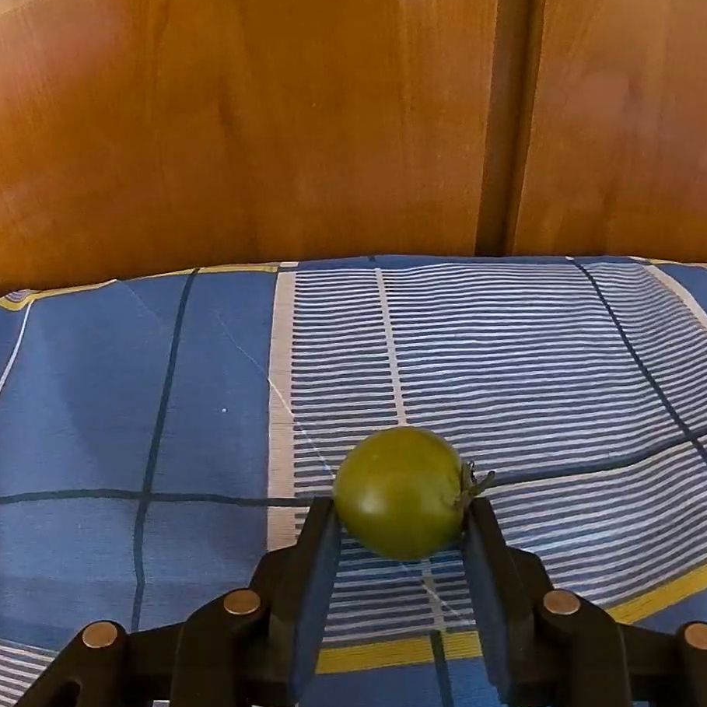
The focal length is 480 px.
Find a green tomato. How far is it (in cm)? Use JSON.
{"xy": [400, 493], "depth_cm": 10.7}
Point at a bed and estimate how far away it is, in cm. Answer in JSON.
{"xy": [643, 385], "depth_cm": 15.7}
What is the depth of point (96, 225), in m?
0.193
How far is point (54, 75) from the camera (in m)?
0.133
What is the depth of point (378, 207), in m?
0.211
